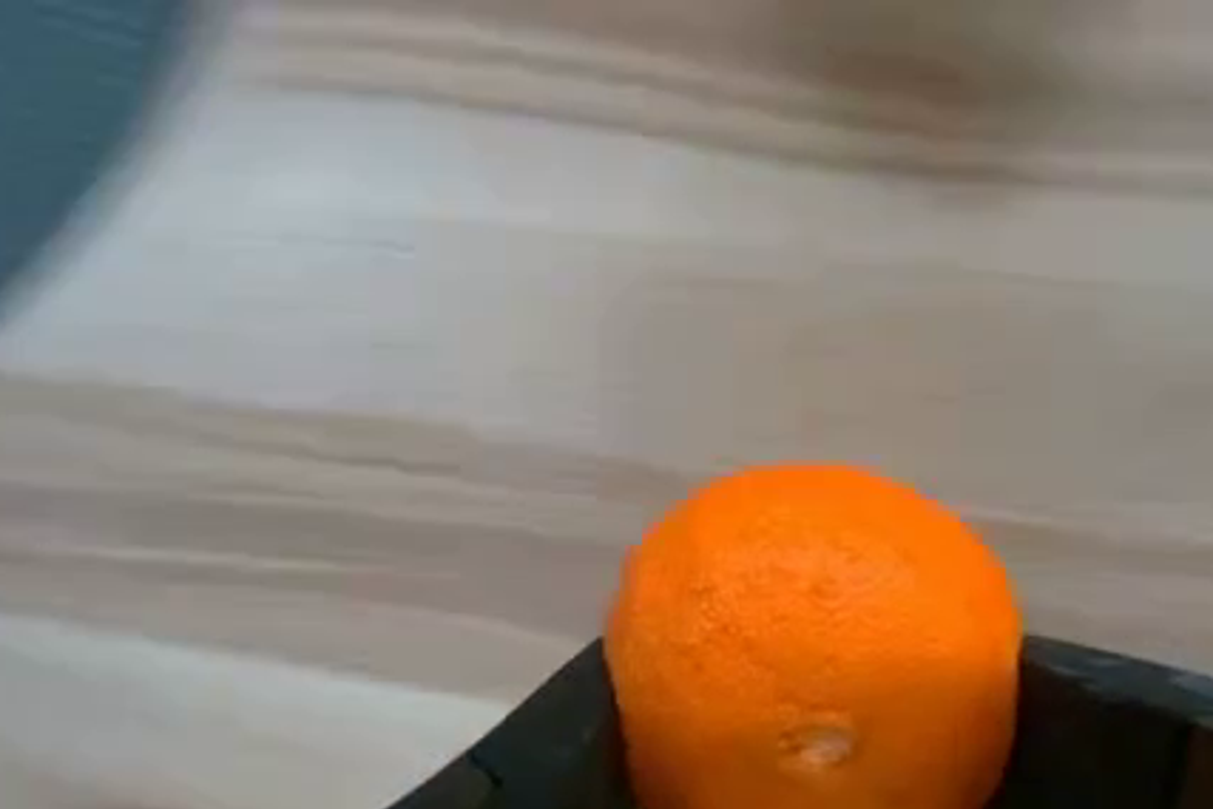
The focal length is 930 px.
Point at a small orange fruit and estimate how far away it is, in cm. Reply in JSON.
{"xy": [816, 623], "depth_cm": 8.3}
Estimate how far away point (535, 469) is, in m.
0.16
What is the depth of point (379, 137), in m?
0.15
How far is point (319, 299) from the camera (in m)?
0.16
